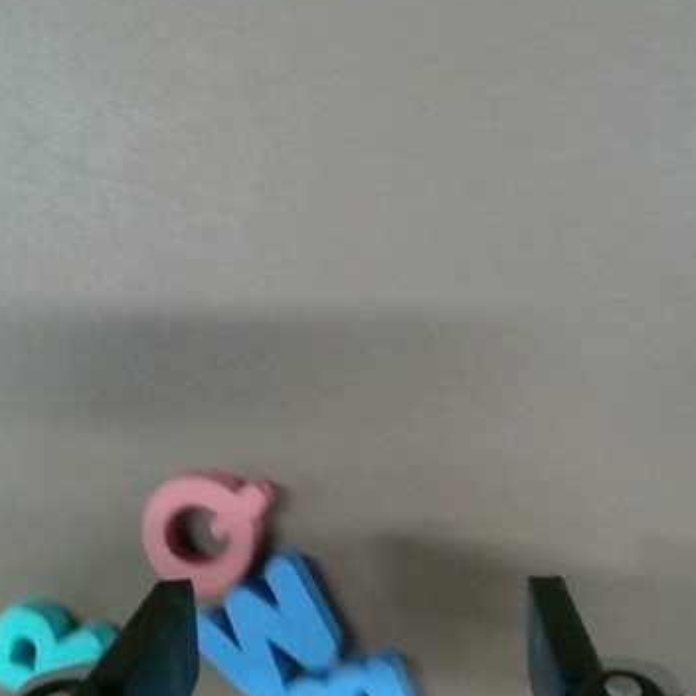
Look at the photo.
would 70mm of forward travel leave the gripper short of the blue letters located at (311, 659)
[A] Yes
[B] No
[B] No
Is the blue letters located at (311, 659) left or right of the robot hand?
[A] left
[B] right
[A] left
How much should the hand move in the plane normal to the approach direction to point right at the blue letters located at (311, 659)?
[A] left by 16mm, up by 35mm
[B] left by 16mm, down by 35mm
[B] left by 16mm, down by 35mm
